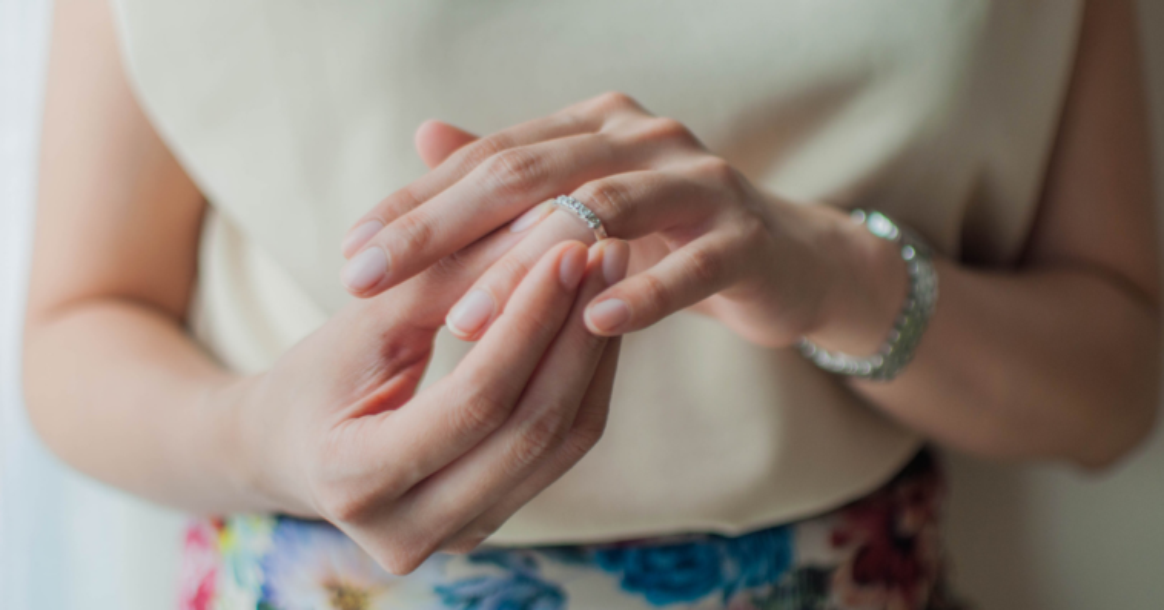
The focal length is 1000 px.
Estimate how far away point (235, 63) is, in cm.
34.5
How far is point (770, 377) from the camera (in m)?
0.365
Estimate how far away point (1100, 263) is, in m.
0.422
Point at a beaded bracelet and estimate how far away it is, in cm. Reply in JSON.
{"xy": [903, 320], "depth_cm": 35.0}
